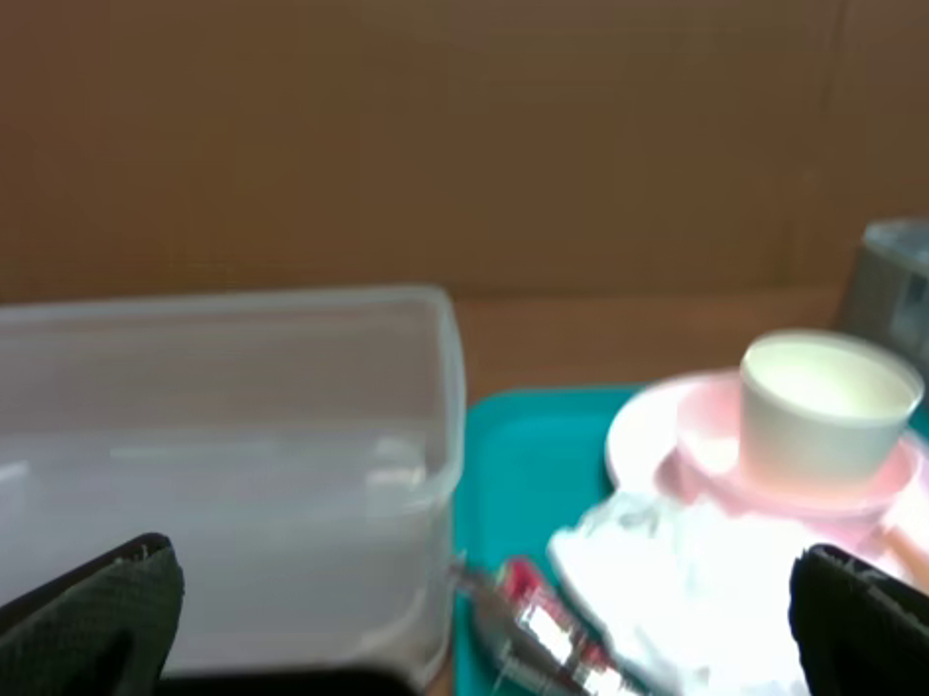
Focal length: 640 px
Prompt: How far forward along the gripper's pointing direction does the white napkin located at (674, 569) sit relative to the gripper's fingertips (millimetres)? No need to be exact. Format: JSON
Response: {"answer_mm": 129}

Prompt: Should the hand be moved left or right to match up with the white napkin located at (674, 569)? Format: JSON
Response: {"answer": "right"}

